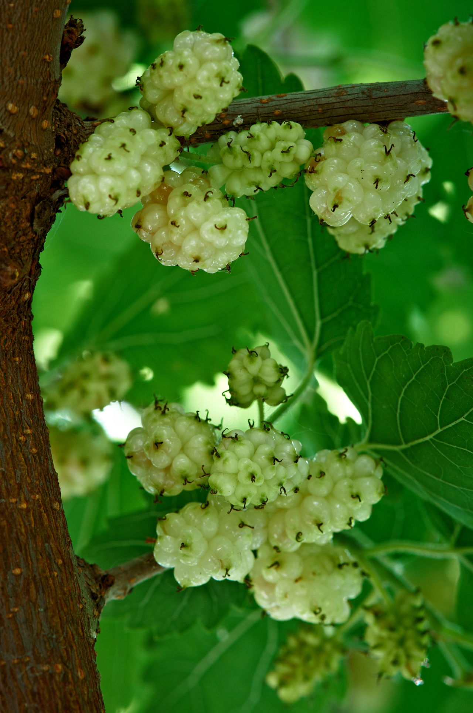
In three-dimensional space, how far apart are the tree branch at (327, 107) and the unripe mulberry at (364, 172) in mm? 12
What is the depth value of the tree branch at (327, 107) in mm? 148
What is the distance between the camera and the unripe mulberry at (364, 172) in mm? 146
what depth is the point at (12, 11) at
Measure in mm. 136
Give the depth of the point at (341, 128) relative to the camera. Measure in mm. 148
Tell me how far into the scene the point at (265, 449) sits, measured from the camera. Measure in mm. 151
Camera-to-point at (10, 109) range in mm? 135
